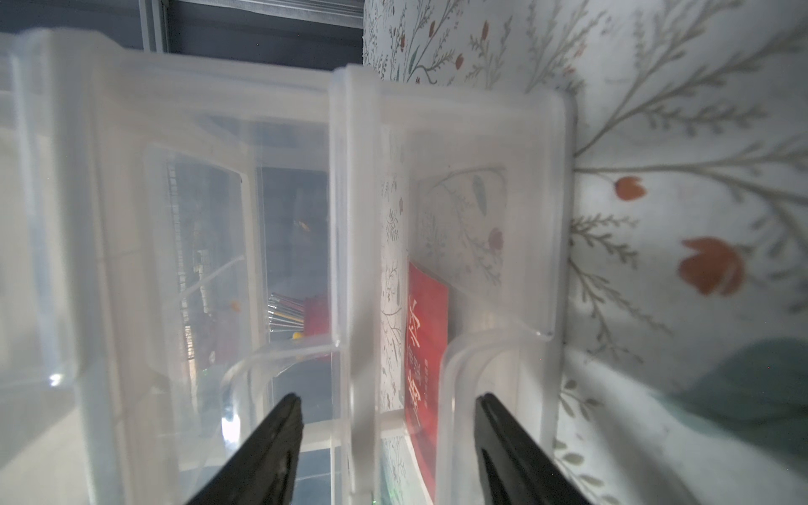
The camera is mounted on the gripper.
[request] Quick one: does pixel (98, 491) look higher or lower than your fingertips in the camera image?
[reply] lower
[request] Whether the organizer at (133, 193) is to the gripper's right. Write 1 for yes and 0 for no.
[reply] 0
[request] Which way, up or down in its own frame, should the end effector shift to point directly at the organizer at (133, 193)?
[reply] up
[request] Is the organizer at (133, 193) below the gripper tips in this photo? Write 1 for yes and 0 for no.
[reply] 0
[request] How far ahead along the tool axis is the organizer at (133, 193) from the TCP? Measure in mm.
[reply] 16 mm
